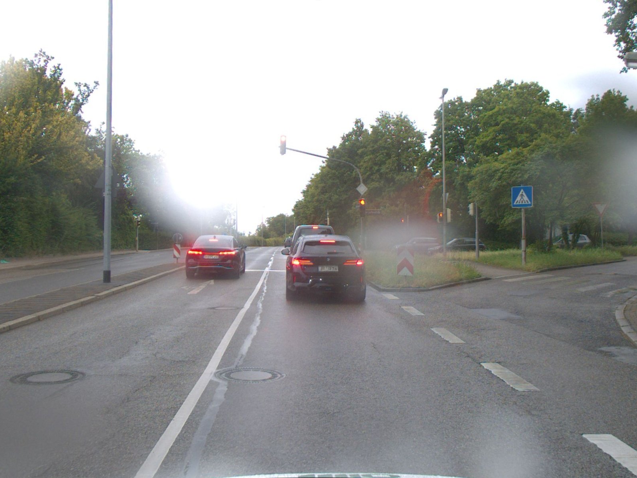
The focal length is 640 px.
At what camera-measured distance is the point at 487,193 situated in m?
29.8

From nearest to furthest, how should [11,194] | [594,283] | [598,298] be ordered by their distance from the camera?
[598,298] → [594,283] → [11,194]

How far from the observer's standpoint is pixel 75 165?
3932 centimetres

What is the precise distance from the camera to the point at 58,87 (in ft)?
121

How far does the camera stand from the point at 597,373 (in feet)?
24.7

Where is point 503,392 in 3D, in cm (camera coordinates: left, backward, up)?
(-185, -648, -147)

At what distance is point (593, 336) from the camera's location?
1026 cm

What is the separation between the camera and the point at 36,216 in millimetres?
37510

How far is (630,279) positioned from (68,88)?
3267cm

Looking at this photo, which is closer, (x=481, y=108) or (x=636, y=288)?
(x=636, y=288)

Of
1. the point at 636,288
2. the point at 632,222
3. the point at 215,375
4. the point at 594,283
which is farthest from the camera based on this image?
the point at 632,222

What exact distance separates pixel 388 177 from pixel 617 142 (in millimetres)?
22356

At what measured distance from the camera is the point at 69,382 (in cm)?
687

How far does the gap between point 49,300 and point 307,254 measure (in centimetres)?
566

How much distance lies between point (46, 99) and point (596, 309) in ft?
106

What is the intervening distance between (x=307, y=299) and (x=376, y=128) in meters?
58.7

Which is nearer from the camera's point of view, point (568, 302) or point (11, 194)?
point (568, 302)

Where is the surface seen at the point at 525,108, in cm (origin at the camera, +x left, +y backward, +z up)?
(-1827, -5671, 1098)

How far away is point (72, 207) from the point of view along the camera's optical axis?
150 feet

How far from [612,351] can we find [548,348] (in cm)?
88

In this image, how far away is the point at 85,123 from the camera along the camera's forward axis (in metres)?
39.9

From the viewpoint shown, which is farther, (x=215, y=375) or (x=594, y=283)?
(x=594, y=283)

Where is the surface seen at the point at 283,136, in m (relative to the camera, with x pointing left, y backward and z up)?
(1.63, -29.71, 4.52)
